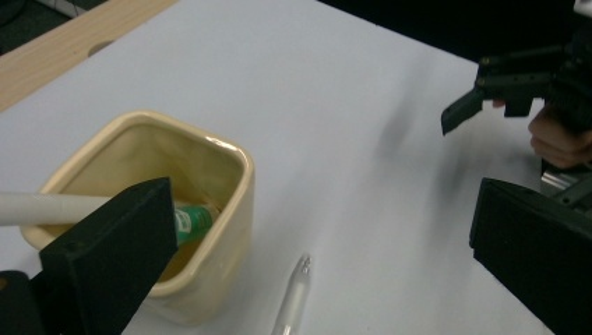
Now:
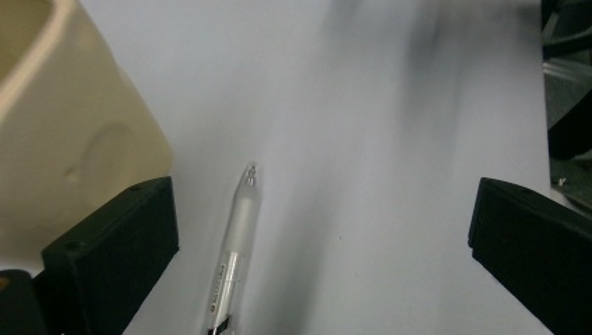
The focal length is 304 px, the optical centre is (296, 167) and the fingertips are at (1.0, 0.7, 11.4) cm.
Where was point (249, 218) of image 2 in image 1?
[301, 299]
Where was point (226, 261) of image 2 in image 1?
[281, 333]
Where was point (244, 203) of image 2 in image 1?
[299, 287]
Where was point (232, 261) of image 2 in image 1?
[286, 334]
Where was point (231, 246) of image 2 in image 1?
[285, 320]
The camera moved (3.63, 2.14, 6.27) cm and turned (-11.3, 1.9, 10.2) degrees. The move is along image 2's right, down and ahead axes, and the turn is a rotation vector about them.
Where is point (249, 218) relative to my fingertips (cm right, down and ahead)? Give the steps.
Match in image 1: (301, 299)
Lens distortion: small
With the camera's turn undone = (301, 299) rotated by (11.3, -1.9, -10.2) degrees = (308, 231)
Disparity in x = 308 − 249 = 59 px
Pixels from centre = 308 − 296 = 12 px
Depth = (focal length × move right − pixels from centre × move ahead) / disparity = (304 × 3.63 − 12 × 6.27) / 59 = (1103.52 − 75.24) / 59 = 1028.28 / 59 = 17.4 cm
Right of the camera = (x − centre x) × depth / focal length = (249 − 296) × 17.4 / 304 = -2.7 cm
Down from the camera = (y − centre y) × depth / focal length = (218 − 167) × 17.4 / 304 = 2.9 cm
From the fingertips = (right, down, depth) − fingertips = (-2.7, 2.9, 17.4) − (1.0, 0.7, 11.4) = (-3.7, 2.2, 6.0) cm
Between the fingers? no
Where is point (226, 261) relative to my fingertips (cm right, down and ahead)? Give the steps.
Match in image 1: (281, 333)
Lens distortion: small
With the camera's turn undone = (281, 333) rotated by (11.3, -1.9, -10.2) degrees = (295, 263)
Disparity in x = 295 − 226 = 69 px
Pixels from centre = 295 − 296 = -1 px
Depth = (focal length × move right − pixels from centre × move ahead) / disparity = (304 × 3.63 − (-1) × 6.27) / 69 = (1103.52 − (-6.27)) / 69 = 1109.79 / 69 = 16.1 cm
Right of the camera = (x − centre x) × depth / focal length = (226 − 296) × 16.1 / 304 = -3.7 cm
Down from the camera = (y − centre y) × depth / focal length = (261 − 167) × 16.1 / 304 = 5.0 cm
From the fingertips = (right, down, depth) − fingertips = (-3.7, 5.0, 16.1) − (1.0, 0.7, 11.4) = (-4.7, 4.3, 4.7) cm
Between the fingers? no
